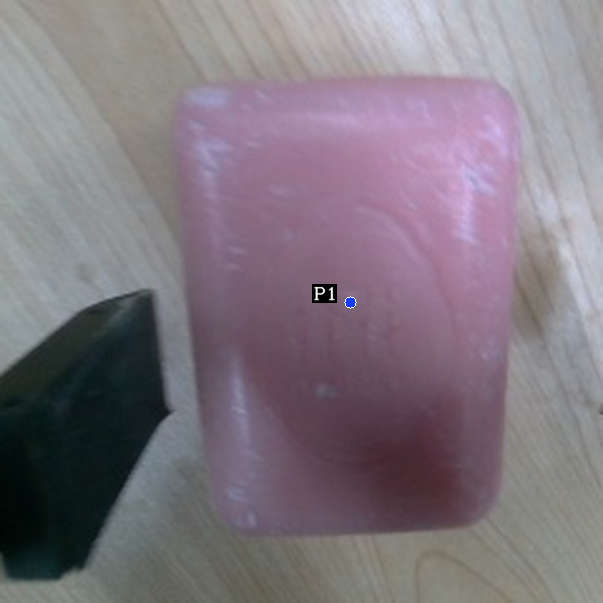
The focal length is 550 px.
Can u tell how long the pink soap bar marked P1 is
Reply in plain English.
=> Measured along its longest side, the pink soap bar marked P1 is about 2.6 inches.
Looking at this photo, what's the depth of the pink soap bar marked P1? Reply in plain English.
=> The estimated depth of the pink soap bar marked P1 from the camera is 2.7 inches.
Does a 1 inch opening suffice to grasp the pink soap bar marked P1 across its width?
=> Nope
